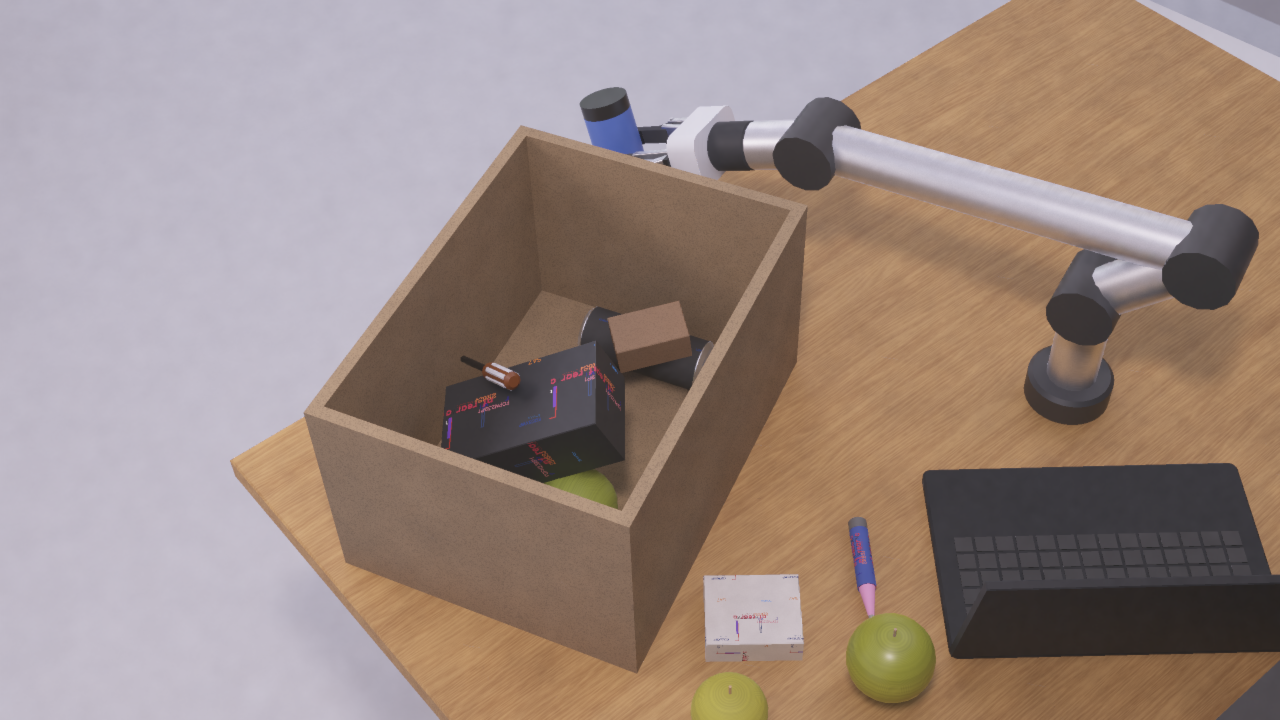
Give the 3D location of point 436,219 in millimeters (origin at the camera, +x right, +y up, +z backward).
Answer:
(-350, 242, -2796)

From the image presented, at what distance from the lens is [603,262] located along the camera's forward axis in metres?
1.67

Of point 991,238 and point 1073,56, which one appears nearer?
point 991,238

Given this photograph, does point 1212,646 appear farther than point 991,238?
No

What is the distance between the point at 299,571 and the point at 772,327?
3.450 feet

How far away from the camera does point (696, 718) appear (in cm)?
136.0

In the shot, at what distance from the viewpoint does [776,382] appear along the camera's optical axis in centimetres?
161.4

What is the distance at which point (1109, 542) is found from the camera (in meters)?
1.50

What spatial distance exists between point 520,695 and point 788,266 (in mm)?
461

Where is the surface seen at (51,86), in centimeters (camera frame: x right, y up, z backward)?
(-111.0, 51.6, -306.6)

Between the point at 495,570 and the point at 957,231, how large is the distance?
0.69m

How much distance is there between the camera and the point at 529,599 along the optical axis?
1.42 m

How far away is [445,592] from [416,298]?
269 millimetres

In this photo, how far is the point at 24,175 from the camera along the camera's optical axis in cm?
289.9

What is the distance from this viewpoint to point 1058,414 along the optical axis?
5.249ft

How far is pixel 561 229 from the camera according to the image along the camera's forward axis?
5.464ft

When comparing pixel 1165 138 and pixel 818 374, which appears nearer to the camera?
pixel 818 374
